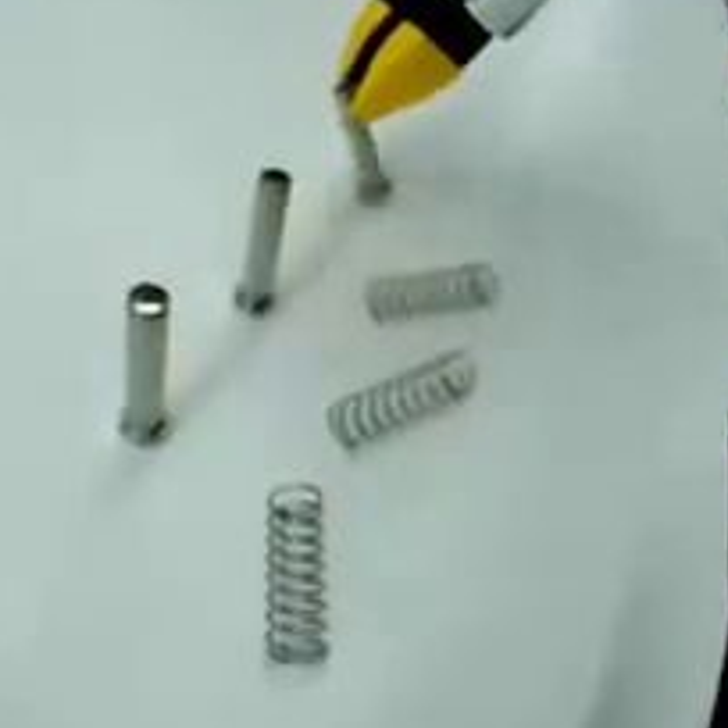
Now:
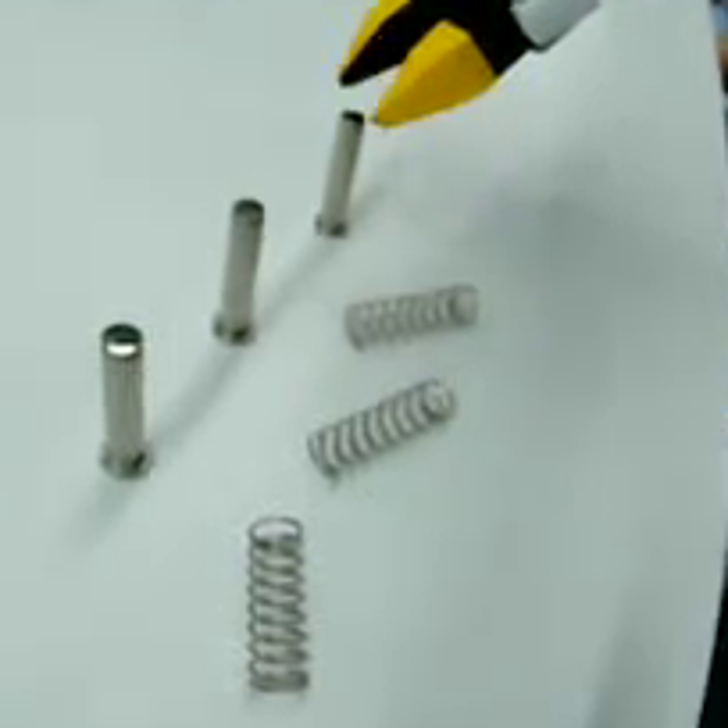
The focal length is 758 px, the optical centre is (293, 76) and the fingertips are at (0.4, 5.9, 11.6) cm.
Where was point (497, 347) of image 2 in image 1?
[516, 325]
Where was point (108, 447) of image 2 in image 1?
[129, 413]
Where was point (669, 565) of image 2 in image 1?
[681, 543]
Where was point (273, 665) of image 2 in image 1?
[290, 636]
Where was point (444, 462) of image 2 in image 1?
[463, 435]
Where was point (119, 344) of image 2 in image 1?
[145, 303]
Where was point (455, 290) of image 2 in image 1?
[474, 268]
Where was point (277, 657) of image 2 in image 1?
[295, 627]
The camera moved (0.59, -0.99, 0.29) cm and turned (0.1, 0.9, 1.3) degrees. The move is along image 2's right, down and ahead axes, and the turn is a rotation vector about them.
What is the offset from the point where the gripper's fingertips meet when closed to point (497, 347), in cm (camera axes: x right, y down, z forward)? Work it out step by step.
Match in image 1: (516, 325)
Lens distortion: too large to triangulate
Depth: about 28.6 cm
Right of the camera: about 8.3 cm
Down from the camera: about 11.0 cm
Offset = (right, down, depth) - fingertips = (8.3, 11.0, 28.6) - (0.4, 5.9, 11.6) = (7.9, 5.1, 17.0) cm
Between the fingers? no
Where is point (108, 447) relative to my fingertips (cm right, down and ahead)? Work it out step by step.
Match in image 1: (129, 413)
Lens distortion: too large to triangulate
Depth: about 20.8 cm
Right of the camera: about -5.7 cm
Down from the camera: about 11.4 cm
Offset = (right, down, depth) - fingertips = (-5.7, 11.4, 20.8) - (0.4, 5.9, 11.6) = (-6.1, 5.5, 9.2) cm
Between the fingers? no
